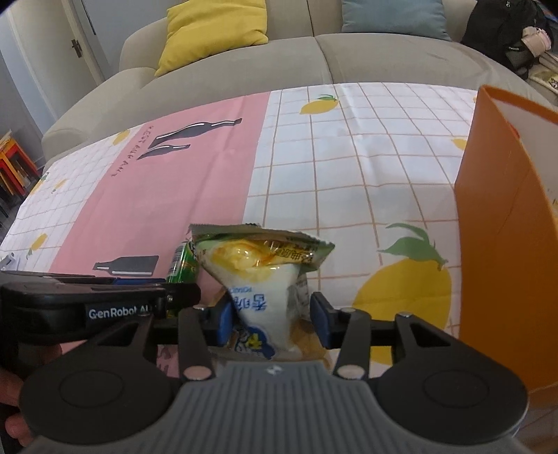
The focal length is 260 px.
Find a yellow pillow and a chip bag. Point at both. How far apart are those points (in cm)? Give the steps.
Yellow pillow: at (204, 29), depth ≈ 72.4 cm
Chip bag: at (262, 267), depth ≈ 12.5 cm
Gap in the image plane ≈ 82.8 cm
Depth gap = 72.4 - 12.5 = 59.9 cm
Distance = √(gap in the image plane² + depth gap²) = √(82.8² + 59.9²) = 102.2 cm
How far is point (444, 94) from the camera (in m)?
0.36
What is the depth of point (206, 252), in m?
0.14
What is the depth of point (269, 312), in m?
0.12
